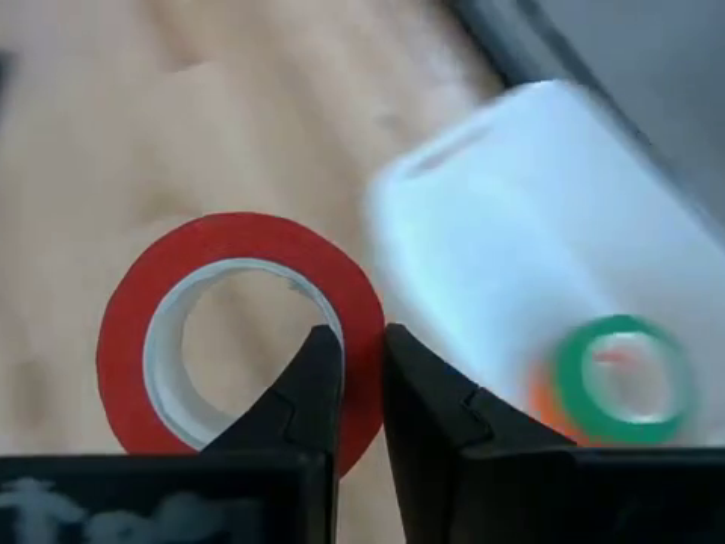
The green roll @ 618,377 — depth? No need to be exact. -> 25 centimetres.
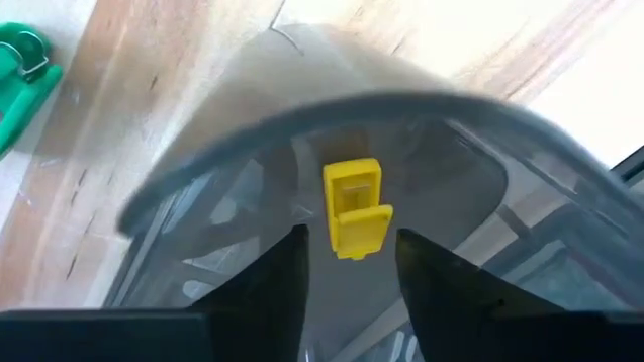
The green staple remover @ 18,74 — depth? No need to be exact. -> 9 centimetres.
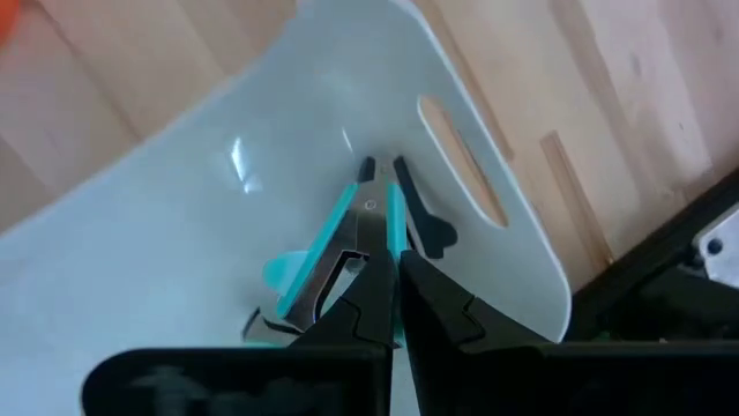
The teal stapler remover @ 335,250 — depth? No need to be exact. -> 12 centimetres.
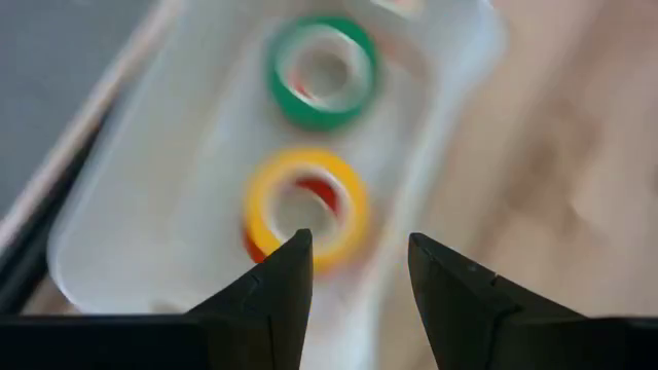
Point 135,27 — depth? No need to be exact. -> 25 centimetres.
